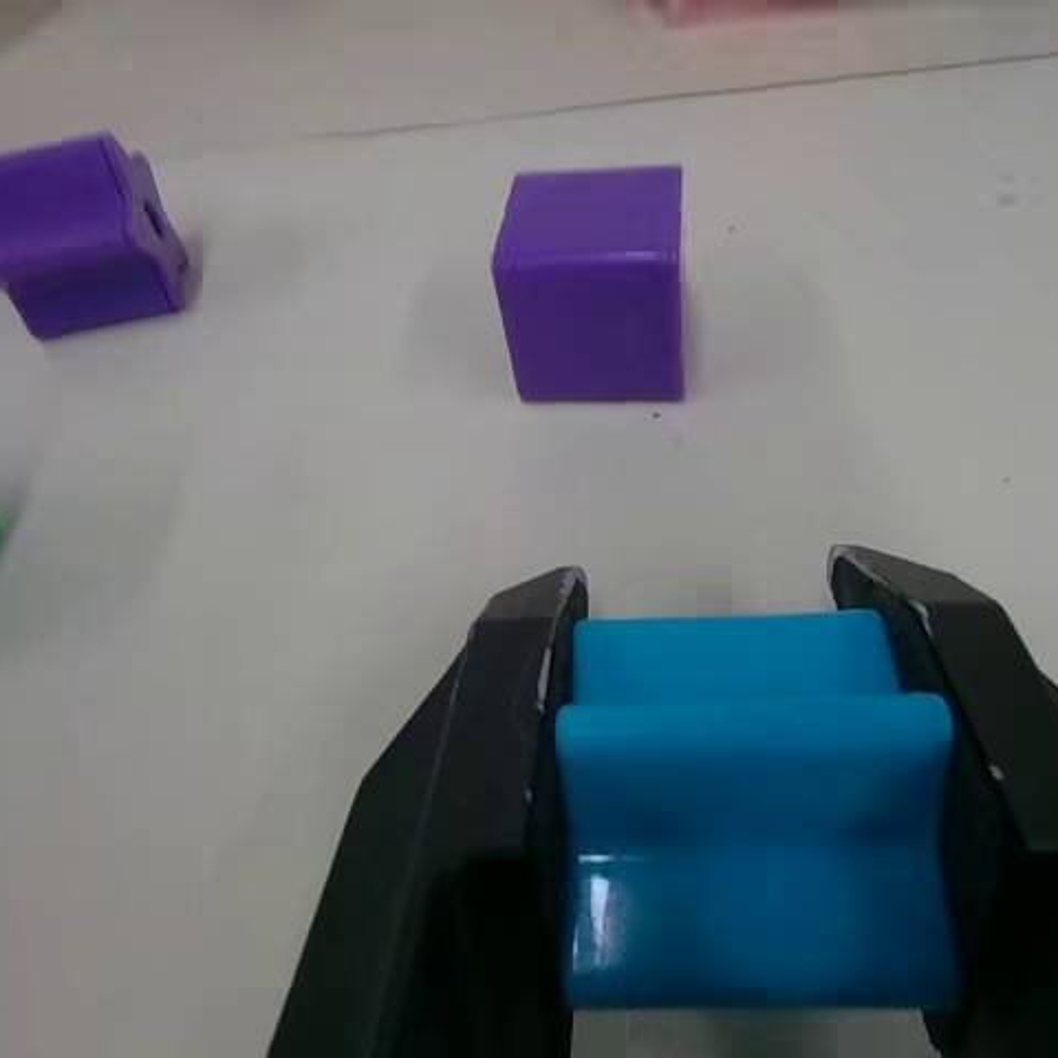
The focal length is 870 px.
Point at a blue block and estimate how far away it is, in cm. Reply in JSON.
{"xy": [757, 827], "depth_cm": 6.7}
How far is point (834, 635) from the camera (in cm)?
7.8
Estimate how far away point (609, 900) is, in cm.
6.7
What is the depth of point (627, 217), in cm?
14.6
